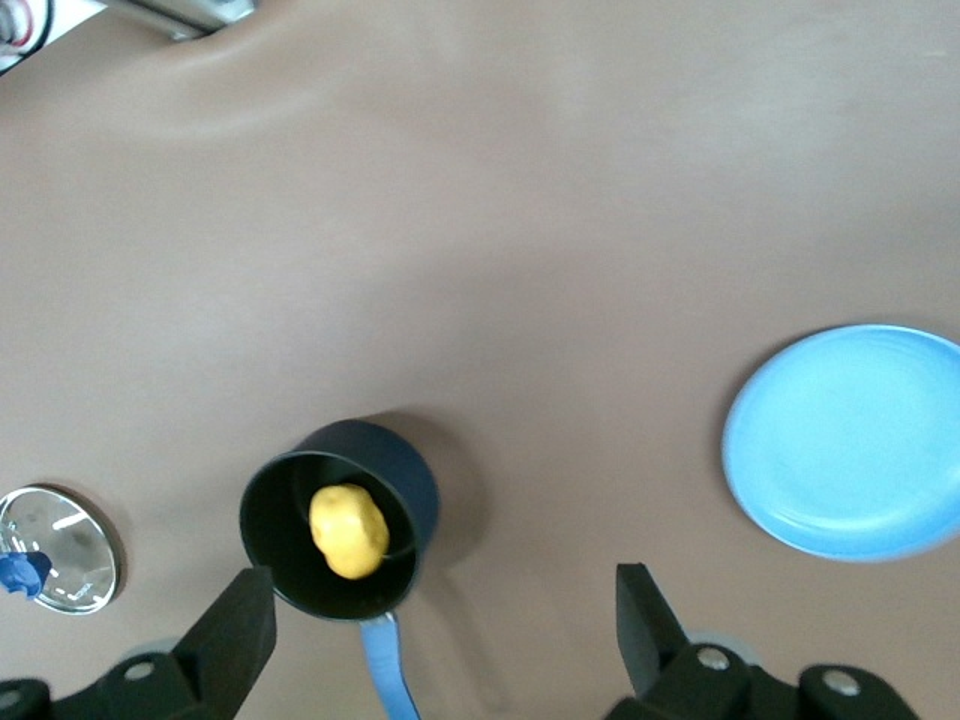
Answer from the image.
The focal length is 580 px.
lateral gap from the fingertips to the plate located at [842, 434] ... 30.4cm to the right
forward distance from fingertips along the gripper's axis to the plate located at [842, 434] ... 29.8cm
